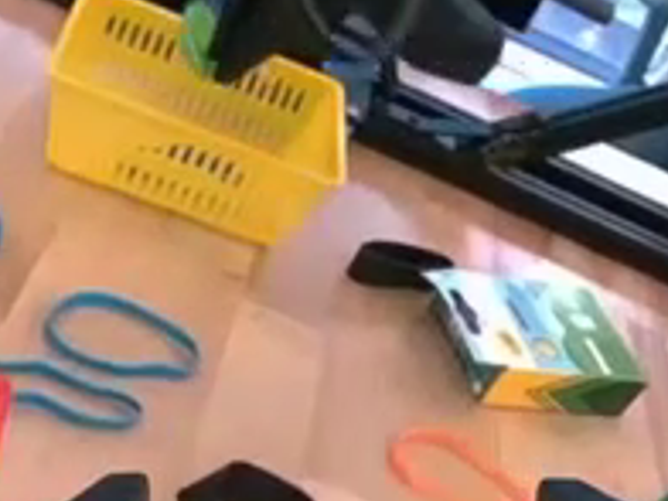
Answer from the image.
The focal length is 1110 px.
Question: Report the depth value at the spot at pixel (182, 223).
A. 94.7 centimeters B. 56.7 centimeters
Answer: B

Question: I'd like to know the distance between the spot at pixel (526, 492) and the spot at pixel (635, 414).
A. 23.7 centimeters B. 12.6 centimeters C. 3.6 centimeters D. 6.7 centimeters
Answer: B

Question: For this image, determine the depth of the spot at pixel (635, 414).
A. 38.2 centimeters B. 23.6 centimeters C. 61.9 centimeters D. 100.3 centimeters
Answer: C

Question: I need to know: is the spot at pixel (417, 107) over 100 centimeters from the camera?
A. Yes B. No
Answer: B

